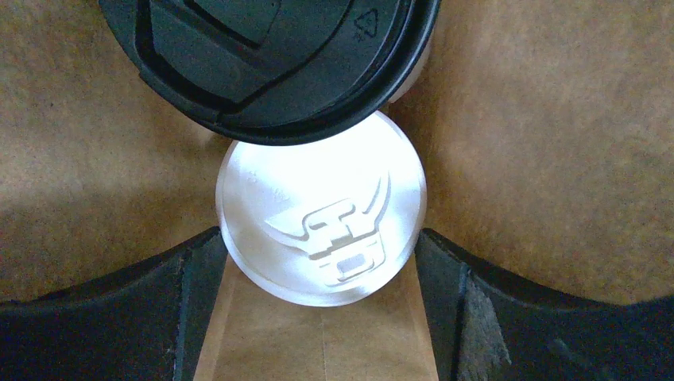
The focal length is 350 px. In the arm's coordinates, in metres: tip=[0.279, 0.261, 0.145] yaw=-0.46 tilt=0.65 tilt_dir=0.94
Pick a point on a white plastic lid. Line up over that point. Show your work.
White plastic lid: pixel (321, 200)
Going straight down, the gripper lands at: (319, 234)
Gap right in the image ≈ 0.001 m
Gap up in the image ≈ 0.017 m
Image right, in the arm's axes = (cos(yaw), sin(yaw)) = (cos(-0.46), sin(-0.46)) = (0.896, -0.444)
Image up, in the arm's axes = (-sin(yaw), cos(yaw)) = (0.444, 0.896)
Move = gap right · image right + gap up · image up = 0.001 · (0.896, -0.444) + 0.017 · (0.444, 0.896) = (0.008, 0.015) m
Target = tip + move = (0.279, 0.261) + (0.008, 0.015) = (0.287, 0.276) m
Length of the move = √(0.008² + 0.015²) = 0.017 m
Lined up before moving (within 0.02 m)? 0.017 < 0.02, so yes
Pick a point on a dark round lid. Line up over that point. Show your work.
Dark round lid: pixel (276, 69)
Going straight down, the gripper lands at: (319, 234)
Gap right in the image ≈ -0.014 m
Gap up in the image ≈ 0.064 m
Image right, in the arm's axes = (cos(yaw), sin(yaw)) = (cos(-0.46), sin(-0.46)) = (0.896, -0.444)
Image up, in the arm's axes = (-sin(yaw), cos(yaw)) = (0.444, 0.896)
Move = gap right · image right + gap up · image up = -0.014 · (0.896, -0.444) + 0.064 · (0.444, 0.896) = (0.016, 0.064) m
Target = tip + move = (0.279, 0.261) + (0.016, 0.064) = (0.295, 0.325) m
Length of the move = √(0.016² + 0.064²) = 0.066 m
Lined up before moving (within 0.02 m)? 0.066 ≥ 0.02, so no
